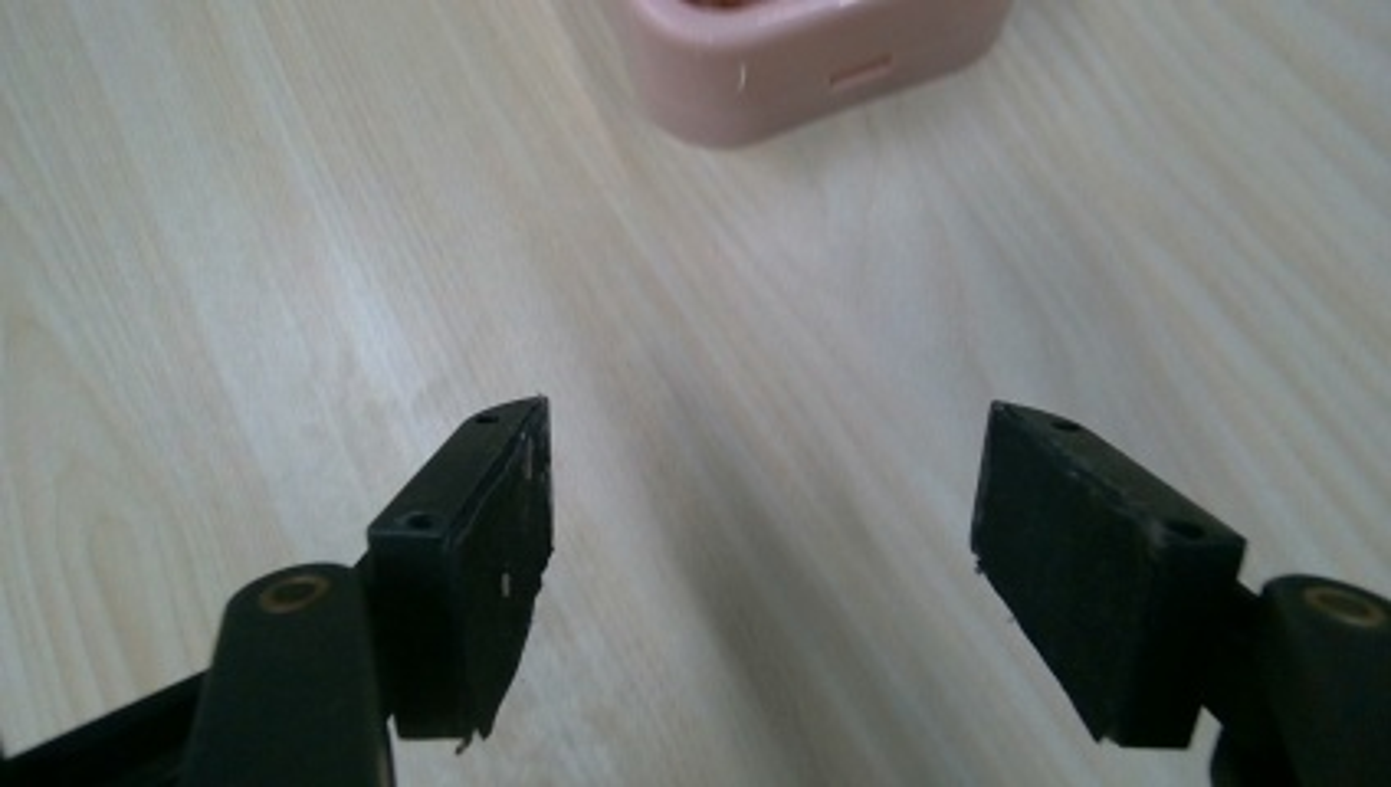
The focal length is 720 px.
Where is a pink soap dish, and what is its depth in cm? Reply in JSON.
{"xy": [746, 63], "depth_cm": 13.0}
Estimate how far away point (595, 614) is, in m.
0.14
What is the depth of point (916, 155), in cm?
15.6
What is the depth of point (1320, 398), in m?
0.14
